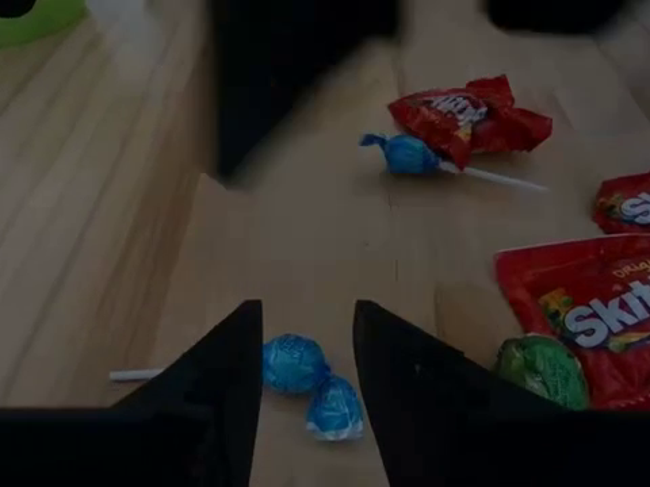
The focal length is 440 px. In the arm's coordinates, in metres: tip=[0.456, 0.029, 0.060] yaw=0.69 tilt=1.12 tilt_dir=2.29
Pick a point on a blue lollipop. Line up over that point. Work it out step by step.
Blue lollipop: pixel (295, 364)
Spot straight below the gripper: (313, 406)
Gap right in the image ≈ -0.006 m
Gap up in the image ≈ 0.011 m
Image right, in the arm's axes = (cos(yaw), sin(yaw)) = (cos(0.69), sin(0.69)) = (0.771, 0.637)
Image up, in the arm's axes = (-sin(yaw), cos(yaw)) = (-0.637, 0.771)
Move = gap right * image right + gap up * image up = -0.006 * (0.771, 0.637) + 0.011 * (-0.637, 0.771) = (-0.012, 0.005) m
Goal = tip + move = (0.456, 0.029) + (-0.012, 0.005) = (0.444, 0.034) m
Length of the move = sqrt((-0.012)^2 + 0.005^2) = 0.013 m
Lined up before the move (within 0.02 m)? 0.013 < 0.02, so yes
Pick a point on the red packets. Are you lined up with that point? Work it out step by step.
Red packets: pixel (608, 305)
Spot straight below the gripper: (313, 406)
Gap right in the image ≈ 0.107 m
Gap up in the image ≈ 0.030 m
Image right, in the arm's axes = (cos(yaw), sin(yaw)) = (cos(0.69), sin(0.69)) = (0.771, 0.637)
Image up, in the arm's axes = (-sin(yaw), cos(yaw)) = (-0.637, 0.771)
Move = gap right * image right + gap up * image up = 0.107 * (0.771, 0.637) + 0.030 * (-0.637, 0.771) = (0.063, 0.091) m
Goal = tip + move = (0.456, 0.029) + (0.063, 0.091) = (0.519, 0.120) m
Length of the move = sqrt(0.063^2 + 0.091^2) = 0.111 m
Lined up (within 0.02 m)? 0.111 >= 0.02, so no
